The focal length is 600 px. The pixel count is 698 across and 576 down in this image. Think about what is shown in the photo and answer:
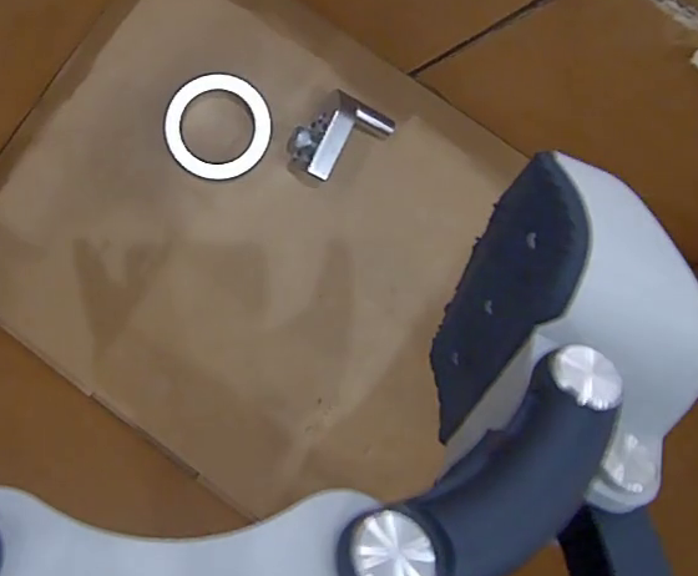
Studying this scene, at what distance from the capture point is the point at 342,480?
1.038 ft

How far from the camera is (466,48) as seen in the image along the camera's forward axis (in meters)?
0.229

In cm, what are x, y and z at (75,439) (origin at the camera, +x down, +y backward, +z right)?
(6.7, -25.2, -11.6)

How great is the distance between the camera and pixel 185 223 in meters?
0.282

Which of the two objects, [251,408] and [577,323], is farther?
[251,408]

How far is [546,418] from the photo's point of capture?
3.16 inches

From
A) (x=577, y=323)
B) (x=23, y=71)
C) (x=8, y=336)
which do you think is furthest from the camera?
(x=8, y=336)

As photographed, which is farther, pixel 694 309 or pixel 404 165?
pixel 404 165

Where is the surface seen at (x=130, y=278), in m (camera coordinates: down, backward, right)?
(-0.001, -0.281, -0.106)

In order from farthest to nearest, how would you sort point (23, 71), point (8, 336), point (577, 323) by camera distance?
point (8, 336) > point (23, 71) > point (577, 323)

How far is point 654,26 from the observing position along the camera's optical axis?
0.158 meters

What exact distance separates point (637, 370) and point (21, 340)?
0.271 meters

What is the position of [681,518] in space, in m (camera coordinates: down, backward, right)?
(0.071, -0.230, 0.103)

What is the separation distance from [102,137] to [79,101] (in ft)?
0.072

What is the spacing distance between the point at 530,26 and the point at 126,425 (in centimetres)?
24.2

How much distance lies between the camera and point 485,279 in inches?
4.14

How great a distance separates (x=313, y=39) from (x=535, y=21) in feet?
0.415

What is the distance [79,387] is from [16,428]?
5.8 cm

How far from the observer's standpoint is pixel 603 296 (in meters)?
0.086

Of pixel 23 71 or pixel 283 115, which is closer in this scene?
pixel 23 71

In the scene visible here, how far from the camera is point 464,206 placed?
30.8 centimetres

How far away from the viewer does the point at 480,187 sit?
30.9 cm

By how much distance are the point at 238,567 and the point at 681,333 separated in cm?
6.2
